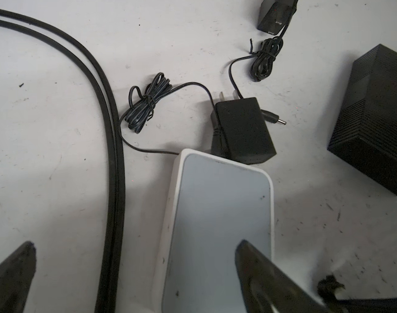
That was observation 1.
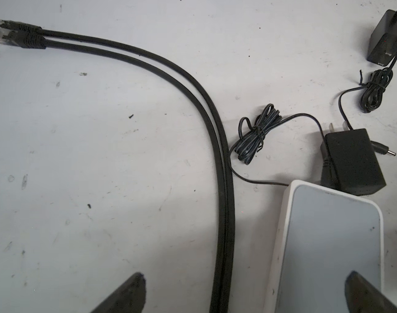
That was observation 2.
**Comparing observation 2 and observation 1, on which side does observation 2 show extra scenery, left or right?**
left

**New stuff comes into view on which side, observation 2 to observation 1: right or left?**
right

